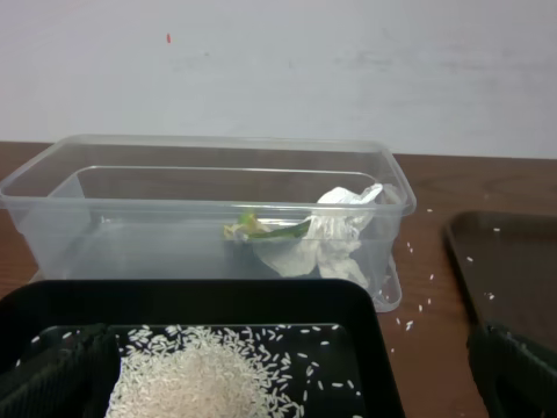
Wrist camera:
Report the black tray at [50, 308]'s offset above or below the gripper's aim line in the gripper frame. Down: 12.5 cm
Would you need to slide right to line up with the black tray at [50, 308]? No
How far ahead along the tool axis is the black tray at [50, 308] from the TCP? 15.6 cm
